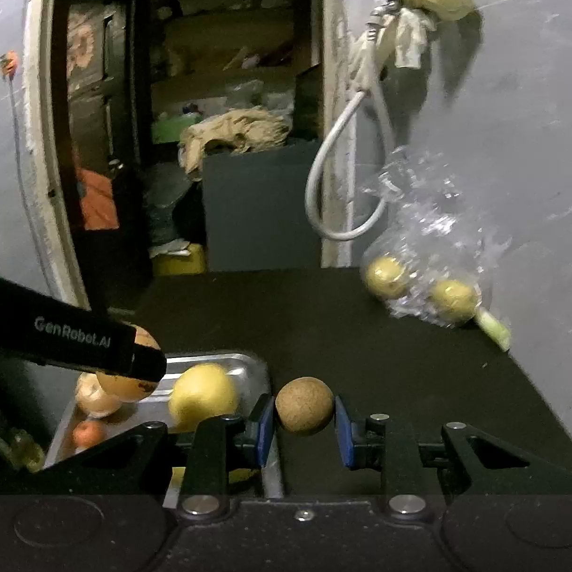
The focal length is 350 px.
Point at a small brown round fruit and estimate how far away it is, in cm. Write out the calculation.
Pixel: (304, 406)
Opposite edges: (305, 377), (305, 435)
Apparent size = 435 − 377 = 58 px
Actual size ≈ 2.4 cm
Distance from the camera = focal length × actual size ÷ apparent size = 350 × 2.4 ÷ 58 = 14.5 cm
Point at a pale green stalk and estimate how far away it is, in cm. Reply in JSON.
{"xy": [495, 328], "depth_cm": 39.7}
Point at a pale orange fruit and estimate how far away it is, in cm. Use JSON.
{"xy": [96, 401], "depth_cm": 27.7}
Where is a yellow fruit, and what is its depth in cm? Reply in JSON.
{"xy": [203, 394], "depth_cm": 26.7}
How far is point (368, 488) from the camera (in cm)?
24.8
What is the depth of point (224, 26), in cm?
138.6
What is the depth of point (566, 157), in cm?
25.1
